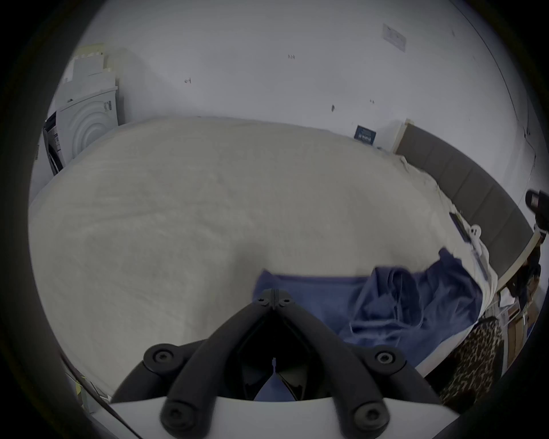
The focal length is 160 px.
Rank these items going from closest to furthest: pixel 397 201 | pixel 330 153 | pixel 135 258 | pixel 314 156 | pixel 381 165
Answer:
pixel 135 258
pixel 397 201
pixel 314 156
pixel 330 153
pixel 381 165

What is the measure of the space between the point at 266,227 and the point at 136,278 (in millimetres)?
187

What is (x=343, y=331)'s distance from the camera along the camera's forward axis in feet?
0.442

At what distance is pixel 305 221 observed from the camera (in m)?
0.256

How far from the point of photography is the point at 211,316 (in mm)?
135

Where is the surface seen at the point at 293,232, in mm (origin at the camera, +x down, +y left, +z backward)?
(18, -27, -236)

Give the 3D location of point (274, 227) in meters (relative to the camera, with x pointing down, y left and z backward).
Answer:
(0.011, 0.001, -0.236)

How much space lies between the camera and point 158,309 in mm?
124

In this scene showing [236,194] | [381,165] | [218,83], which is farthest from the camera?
[218,83]

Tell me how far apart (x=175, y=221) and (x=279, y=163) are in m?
0.275

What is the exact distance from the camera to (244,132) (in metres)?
0.564

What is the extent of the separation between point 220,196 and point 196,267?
0.133 m

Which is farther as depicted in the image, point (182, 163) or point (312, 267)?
point (182, 163)

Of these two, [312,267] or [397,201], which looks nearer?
[312,267]

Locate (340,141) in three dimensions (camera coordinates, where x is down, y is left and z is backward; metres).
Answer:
(-0.429, -0.355, -0.768)

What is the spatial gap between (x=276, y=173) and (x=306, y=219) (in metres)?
0.142

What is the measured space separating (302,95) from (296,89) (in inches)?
2.16

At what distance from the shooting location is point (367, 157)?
0.630m

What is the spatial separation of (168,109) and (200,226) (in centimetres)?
118.0

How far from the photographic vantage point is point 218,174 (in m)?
0.310

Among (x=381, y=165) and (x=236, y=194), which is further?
(x=381, y=165)

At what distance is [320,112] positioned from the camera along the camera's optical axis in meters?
0.892

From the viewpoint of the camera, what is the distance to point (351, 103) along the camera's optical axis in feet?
2.719
